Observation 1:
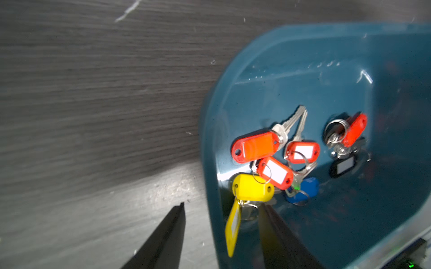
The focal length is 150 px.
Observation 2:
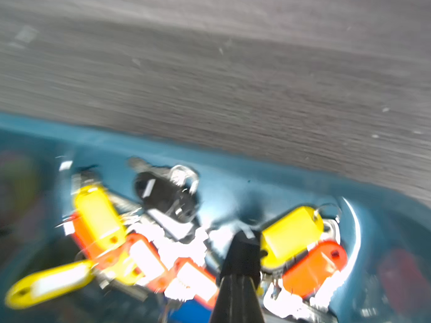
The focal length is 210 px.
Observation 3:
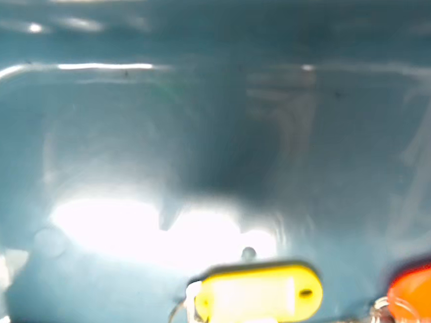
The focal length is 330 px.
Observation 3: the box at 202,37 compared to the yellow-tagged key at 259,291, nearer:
the box
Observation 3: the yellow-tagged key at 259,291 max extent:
2.2 in
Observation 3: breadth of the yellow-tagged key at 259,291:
1.0 in
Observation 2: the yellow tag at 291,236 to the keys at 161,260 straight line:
3.9 in
